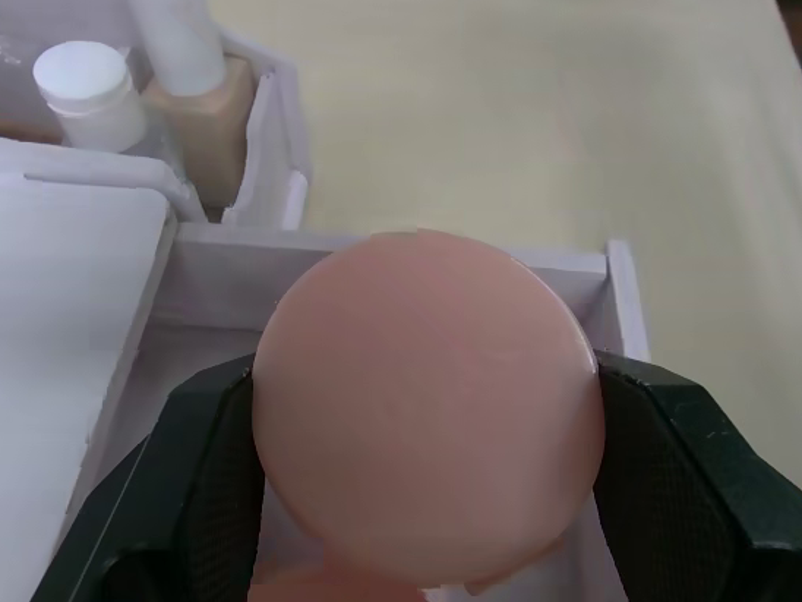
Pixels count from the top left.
Do you know how wide the pink makeup sponge @ <431, 418> is?
2.1 inches
Tell which is farther away: the beige bottle @ <202, 88> or the pink makeup sponge @ <431, 418>.
The beige bottle
